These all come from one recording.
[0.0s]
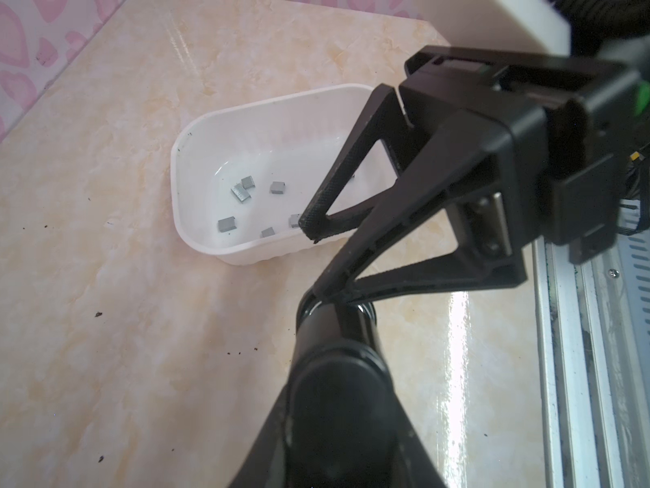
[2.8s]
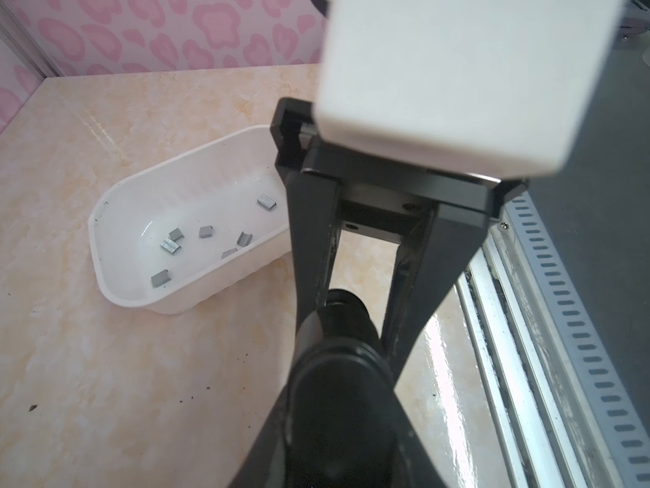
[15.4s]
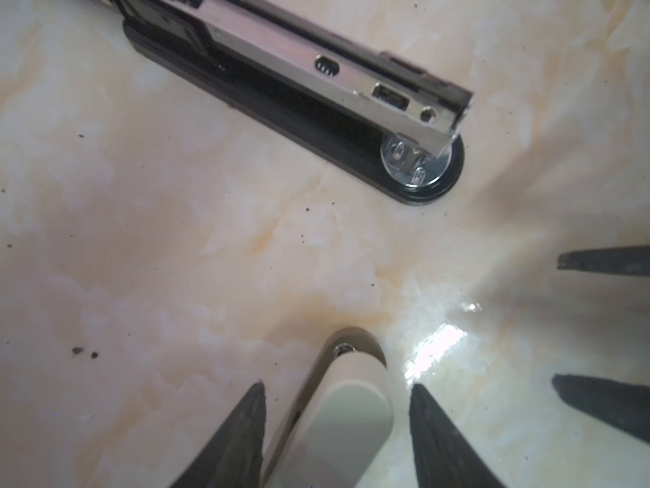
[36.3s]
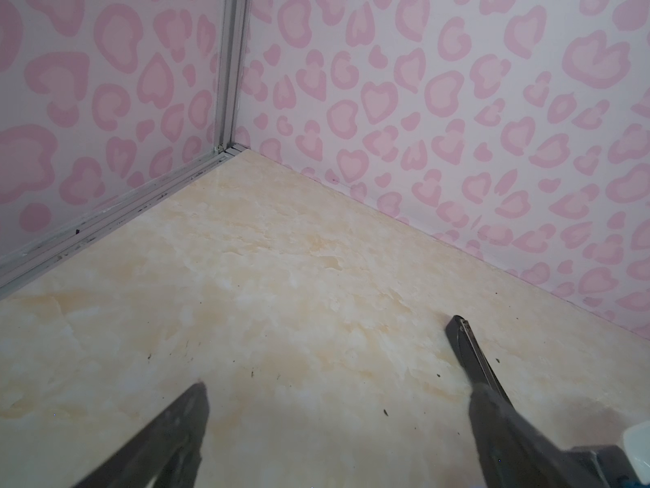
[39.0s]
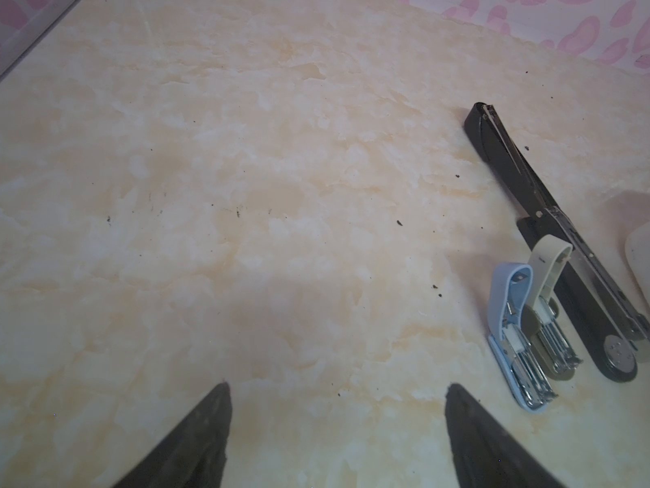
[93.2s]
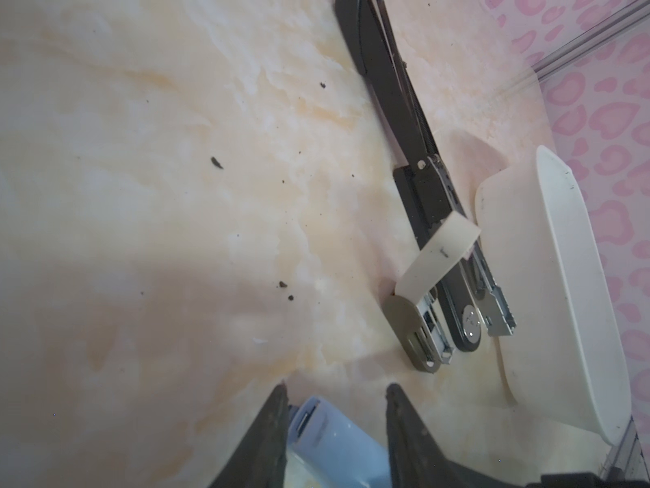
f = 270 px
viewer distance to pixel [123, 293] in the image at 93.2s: 10.3 cm
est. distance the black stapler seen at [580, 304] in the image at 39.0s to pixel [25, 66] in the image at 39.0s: 55.9 cm
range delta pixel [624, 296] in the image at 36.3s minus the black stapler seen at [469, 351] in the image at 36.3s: 23.4 cm
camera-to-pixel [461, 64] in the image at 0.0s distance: 10.1 cm
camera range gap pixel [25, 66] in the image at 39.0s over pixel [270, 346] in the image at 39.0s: 7.1 cm
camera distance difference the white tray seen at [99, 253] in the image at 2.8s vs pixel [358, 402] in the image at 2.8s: 22.4 cm
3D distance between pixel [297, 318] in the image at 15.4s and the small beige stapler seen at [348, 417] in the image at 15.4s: 4.6 cm
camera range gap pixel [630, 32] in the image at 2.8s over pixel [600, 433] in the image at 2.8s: 29.9 cm
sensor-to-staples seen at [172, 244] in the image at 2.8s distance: 35.4 cm
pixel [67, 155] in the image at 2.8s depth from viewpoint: 45.9 cm
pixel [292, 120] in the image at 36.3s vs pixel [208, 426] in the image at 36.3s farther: Pixel [292, 120] in the image at 36.3s
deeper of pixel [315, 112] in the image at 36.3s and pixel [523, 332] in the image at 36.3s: Pixel [315, 112] in the image at 36.3s
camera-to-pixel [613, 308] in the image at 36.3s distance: 61.6 cm
